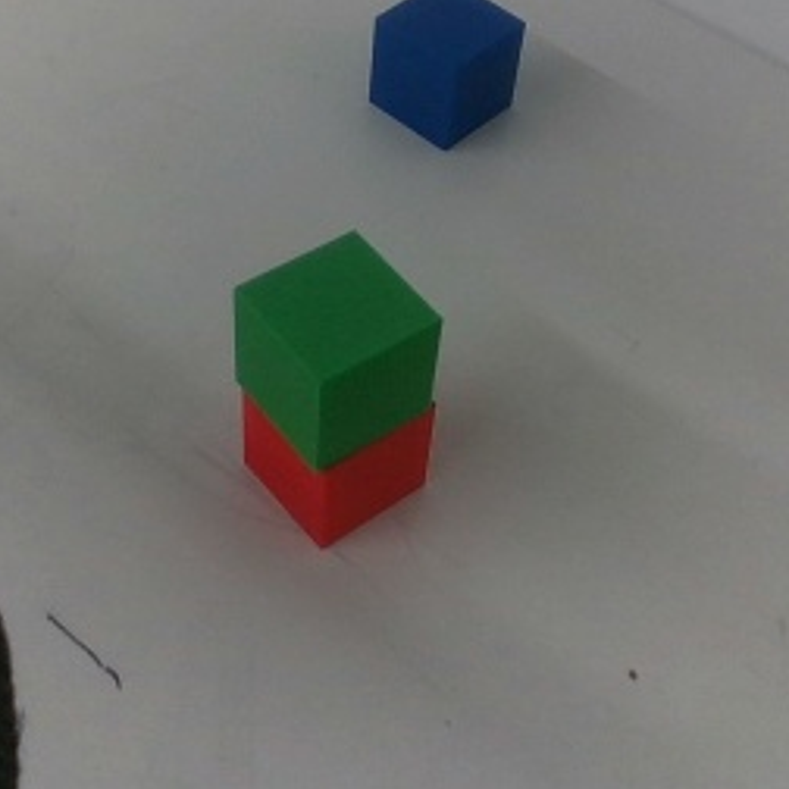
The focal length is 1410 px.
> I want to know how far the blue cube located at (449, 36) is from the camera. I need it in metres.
0.645 metres
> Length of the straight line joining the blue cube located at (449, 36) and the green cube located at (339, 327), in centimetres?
23.4 centimetres
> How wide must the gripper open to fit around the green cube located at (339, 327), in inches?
2.7 inches
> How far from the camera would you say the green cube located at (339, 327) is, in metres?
0.457 metres
